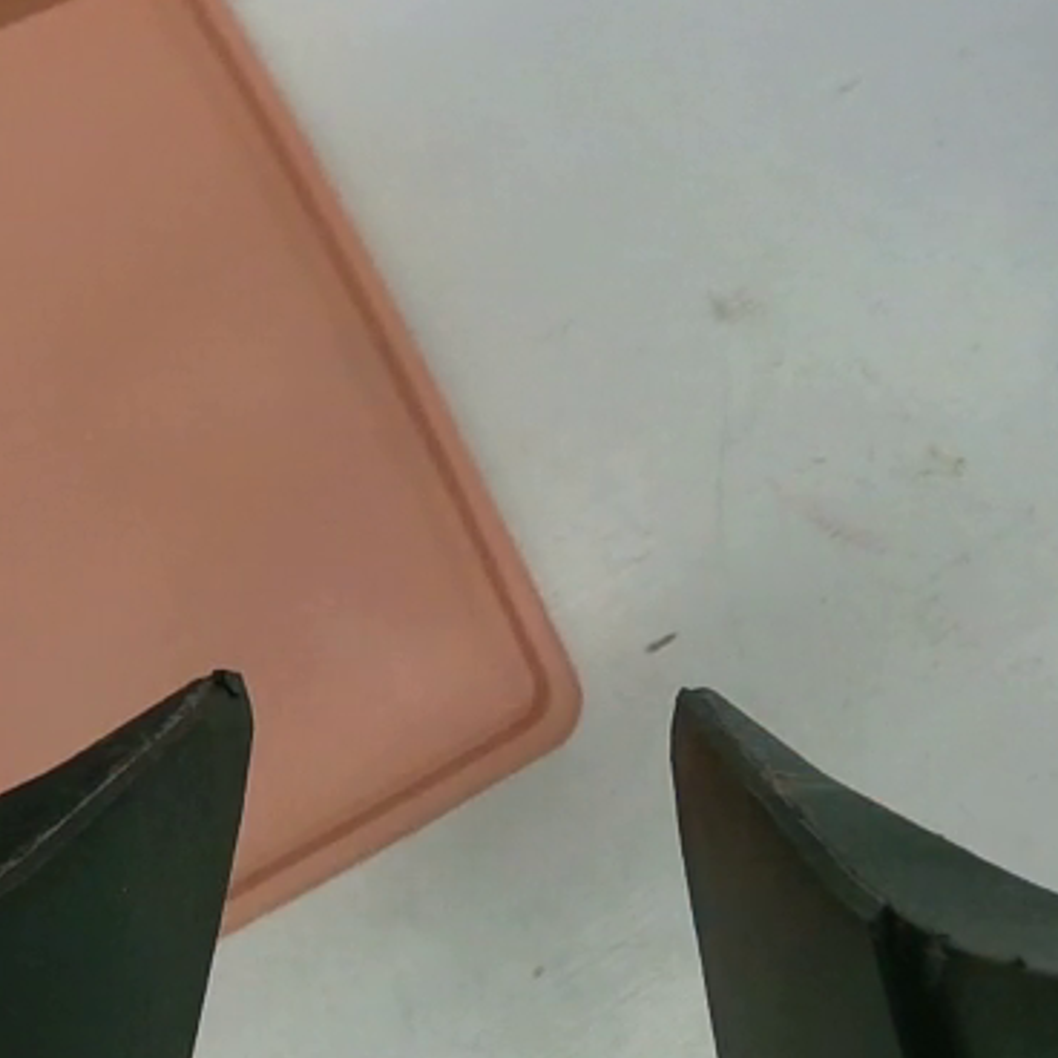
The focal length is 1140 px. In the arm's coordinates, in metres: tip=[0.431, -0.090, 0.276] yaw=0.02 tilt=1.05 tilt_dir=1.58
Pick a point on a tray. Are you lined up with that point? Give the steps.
Tray: pixel (73, 421)
Going straight down, the gripper lands at: (470, 746)
Gap right in the image ≈ -0.142 m
Gap up in the image ≈ 0.112 m
Image right, in the arm's axes = (cos(yaw), sin(yaw)) = (cos(0.02), sin(0.02)) = (1.000, 0.020)
Image up, in the arm's axes = (-sin(yaw), cos(yaw)) = (-0.020, 1.000)
Move = gap right × image right + gap up × image up = -0.142 × (1.000, 0.020) + 0.112 × (-0.020, 1.000) = (-0.144, 0.109) m
Target = tip + move = (0.431, -0.090) + (-0.144, 0.109) = (0.287, 0.019) m
Distance to move = √((-0.144)² + 0.109²) = 0.181 m
Lined up (within 0.02 m)? 0.181 ≥ 0.02, so no
